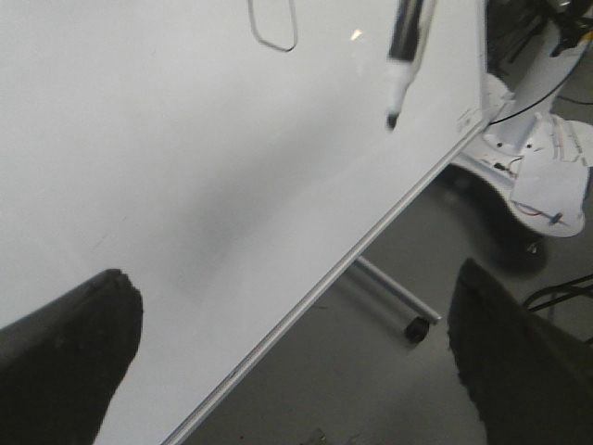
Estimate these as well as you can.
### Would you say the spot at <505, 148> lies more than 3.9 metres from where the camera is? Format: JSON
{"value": false}

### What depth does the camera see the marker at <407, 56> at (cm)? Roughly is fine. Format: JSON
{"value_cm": 18}

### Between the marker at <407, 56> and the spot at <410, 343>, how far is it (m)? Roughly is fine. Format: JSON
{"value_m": 1.21}

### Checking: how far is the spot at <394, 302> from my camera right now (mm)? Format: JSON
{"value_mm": 1350}

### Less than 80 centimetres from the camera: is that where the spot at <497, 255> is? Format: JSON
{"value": false}

